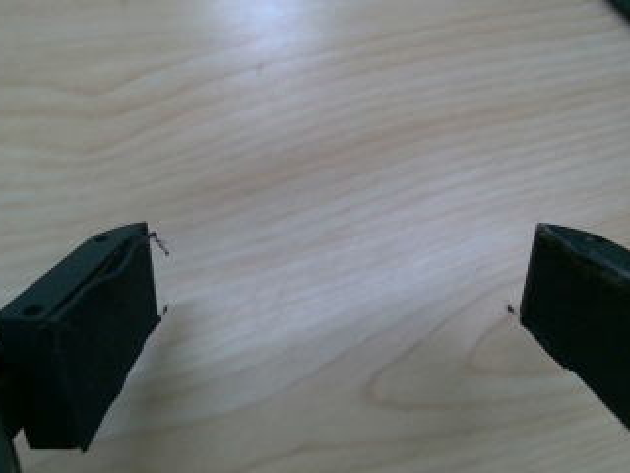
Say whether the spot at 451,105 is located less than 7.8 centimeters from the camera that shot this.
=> No.
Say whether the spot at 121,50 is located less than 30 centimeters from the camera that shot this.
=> Yes.
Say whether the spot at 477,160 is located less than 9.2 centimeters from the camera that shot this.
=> No.
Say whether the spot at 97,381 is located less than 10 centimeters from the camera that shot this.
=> Yes.
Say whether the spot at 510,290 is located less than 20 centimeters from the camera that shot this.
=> Yes.
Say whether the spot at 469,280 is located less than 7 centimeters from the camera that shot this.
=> No.
